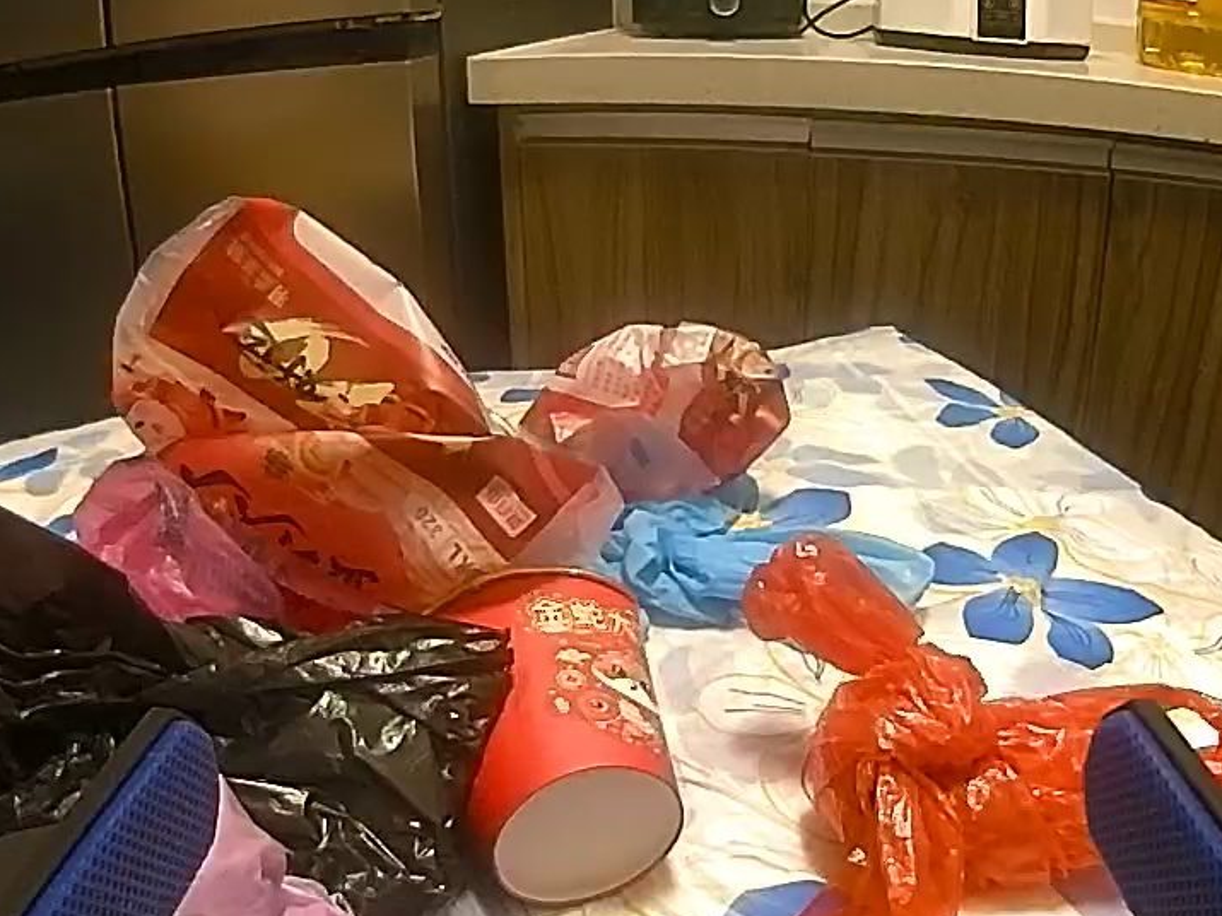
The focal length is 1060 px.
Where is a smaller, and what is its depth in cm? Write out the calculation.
Location: (662, 390)
Edges: (581, 352), (754, 459)
Apparent size = sqrt((754 - 581)^2 + (459 - 352)^2) = 203 px
Physical size ≈ 8.4 cm
Distance from the camera = focal length * physical size / apparent size = 1060 * 8.4 / 203 = 43.9 cm
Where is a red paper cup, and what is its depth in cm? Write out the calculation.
Location: (585, 732)
Edges: (480, 752), (659, 713)
Apparent size = sqrt((659 - 480)^2 + (752 - 713)^2) = 183 px
Physical size ≈ 4.8 cm
Distance from the camera = focal length * physical size / apparent size = 1060 * 4.8 / 183 = 27.8 cm
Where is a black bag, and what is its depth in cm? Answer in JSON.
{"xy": [352, 745], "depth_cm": 24.1}
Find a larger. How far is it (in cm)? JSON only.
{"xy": [329, 390], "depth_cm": 29.7}
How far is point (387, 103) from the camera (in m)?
0.928
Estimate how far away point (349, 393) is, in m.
0.299
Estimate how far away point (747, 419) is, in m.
0.435
